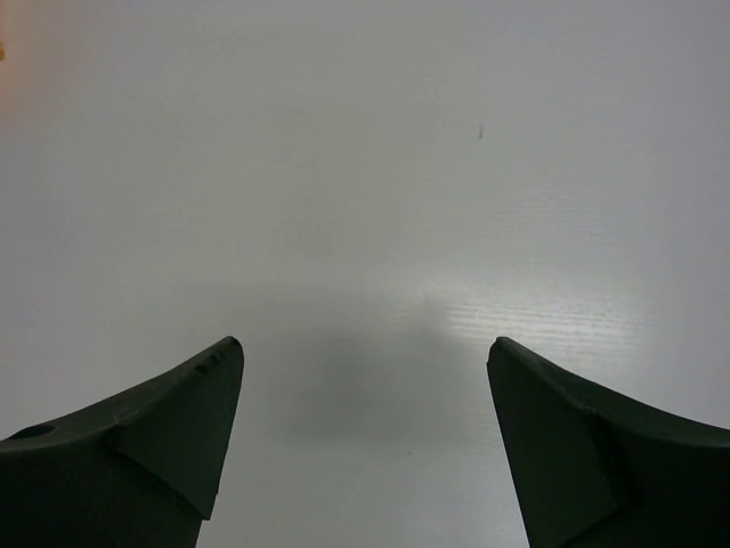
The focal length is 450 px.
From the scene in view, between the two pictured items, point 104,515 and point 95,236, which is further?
point 95,236

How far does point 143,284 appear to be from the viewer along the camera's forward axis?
36.5cm

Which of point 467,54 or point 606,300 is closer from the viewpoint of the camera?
point 606,300

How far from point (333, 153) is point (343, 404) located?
0.638 feet

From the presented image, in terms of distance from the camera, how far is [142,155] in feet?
1.236

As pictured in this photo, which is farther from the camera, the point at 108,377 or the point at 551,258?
the point at 108,377

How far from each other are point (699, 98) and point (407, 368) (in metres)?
0.292

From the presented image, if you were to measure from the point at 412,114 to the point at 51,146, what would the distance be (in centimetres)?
31.4

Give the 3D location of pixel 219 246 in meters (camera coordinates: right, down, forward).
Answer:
(-0.121, -0.025, 0.360)

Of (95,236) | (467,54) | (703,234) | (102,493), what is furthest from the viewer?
(95,236)

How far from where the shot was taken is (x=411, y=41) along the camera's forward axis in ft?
1.171

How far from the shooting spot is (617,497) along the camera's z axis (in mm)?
72

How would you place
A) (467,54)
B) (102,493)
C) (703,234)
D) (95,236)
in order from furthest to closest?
(95,236)
(467,54)
(703,234)
(102,493)

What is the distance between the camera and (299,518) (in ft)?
1.084

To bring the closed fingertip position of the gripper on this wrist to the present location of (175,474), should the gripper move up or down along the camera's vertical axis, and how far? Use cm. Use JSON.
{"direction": "down", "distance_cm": 1.9}

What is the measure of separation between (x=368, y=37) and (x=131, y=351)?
31.9 centimetres

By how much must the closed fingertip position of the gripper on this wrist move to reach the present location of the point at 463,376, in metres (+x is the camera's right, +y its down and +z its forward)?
(0.070, 0.049, 0.178)

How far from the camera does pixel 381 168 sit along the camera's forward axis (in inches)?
13.77

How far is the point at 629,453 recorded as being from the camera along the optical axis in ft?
0.226

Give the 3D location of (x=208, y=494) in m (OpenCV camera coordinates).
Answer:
(-0.042, 0.057, 0.116)

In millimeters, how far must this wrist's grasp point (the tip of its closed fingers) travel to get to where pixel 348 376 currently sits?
195

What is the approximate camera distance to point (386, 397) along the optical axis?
33.2cm

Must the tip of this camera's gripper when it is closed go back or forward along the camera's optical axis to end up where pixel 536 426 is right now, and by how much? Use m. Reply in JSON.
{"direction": "back", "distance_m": 0.042}

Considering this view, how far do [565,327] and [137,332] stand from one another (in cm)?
33.1

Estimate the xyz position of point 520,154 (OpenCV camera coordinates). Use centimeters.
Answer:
(11.3, -9.2, 33.8)

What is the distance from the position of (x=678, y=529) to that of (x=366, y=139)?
0.328 metres

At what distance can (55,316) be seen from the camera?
1.219 ft
